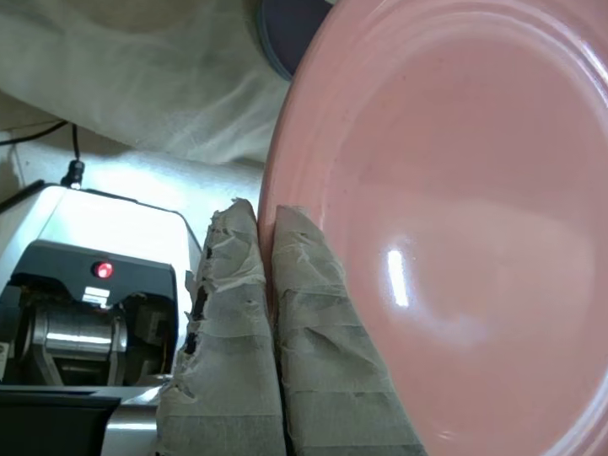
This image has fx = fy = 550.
How far away from the viewer does the plate located at <520, 224> sit? Use centimetres. Number only.
=> 19.8
Which has the larger depth value, the spot at pixel <102, 70> or the spot at pixel <382, 284>?
=> spot at pixel <102, 70>
Give the depth of the spot at pixel <367, 116> relative to the camera. Use centimetres. Number only.
=> 16.9
If you measured from the camera, would the spot at pixel <56, 152> or the spot at pixel <96, 12> be closer?
=> spot at pixel <96, 12>
Is the spot at pixel <382, 103> out past 40 centimetres from the camera? True or false?
=> false
